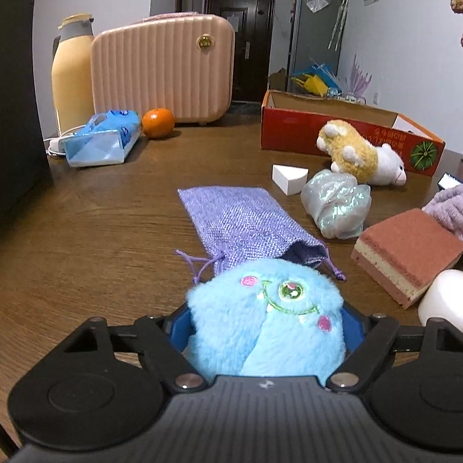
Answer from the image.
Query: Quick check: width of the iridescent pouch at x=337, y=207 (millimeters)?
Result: Approximately 65 millimeters.
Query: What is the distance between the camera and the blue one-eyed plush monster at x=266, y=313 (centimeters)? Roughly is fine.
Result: Approximately 12 centimeters.
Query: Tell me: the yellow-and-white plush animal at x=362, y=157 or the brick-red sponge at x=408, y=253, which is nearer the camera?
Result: The brick-red sponge.
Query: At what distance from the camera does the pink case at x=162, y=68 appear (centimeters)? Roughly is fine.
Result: Approximately 41 centimeters.
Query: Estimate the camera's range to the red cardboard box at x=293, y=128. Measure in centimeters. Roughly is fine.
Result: Approximately 38 centimeters.
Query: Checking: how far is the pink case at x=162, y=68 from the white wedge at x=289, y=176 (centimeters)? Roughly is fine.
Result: Approximately 36 centimeters.
